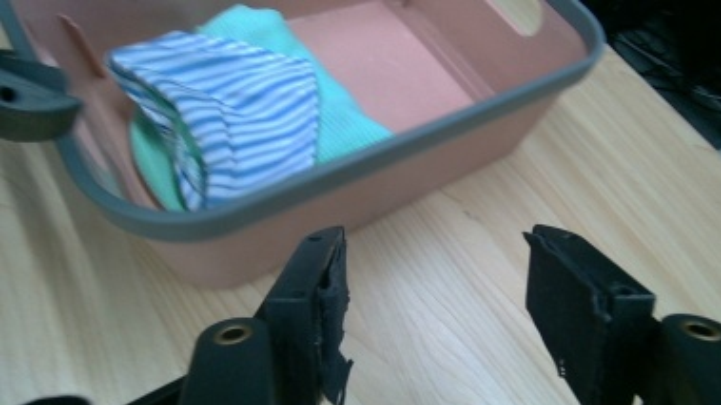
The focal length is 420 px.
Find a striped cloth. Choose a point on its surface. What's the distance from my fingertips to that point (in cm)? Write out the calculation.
Where the fingertips would meet: at (435, 252), depth ≈ 11.2 cm
Striped cloth: at (225, 96), depth ≈ 23.4 cm
Forward = object depth − fingertip depth = 23.4 − 11.2 = 12.2 cm
Right of the fingertips ≈ -11.0 cm
Down from the fingertips ≈ -8.2 cm
Total distance = √(forward² + right² + down²) = √(12.2² + (-11.0)² + (-8.2)²) = 18.4 cm
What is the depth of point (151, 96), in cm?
22.3
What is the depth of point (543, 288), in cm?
9.2
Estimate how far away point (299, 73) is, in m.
0.248
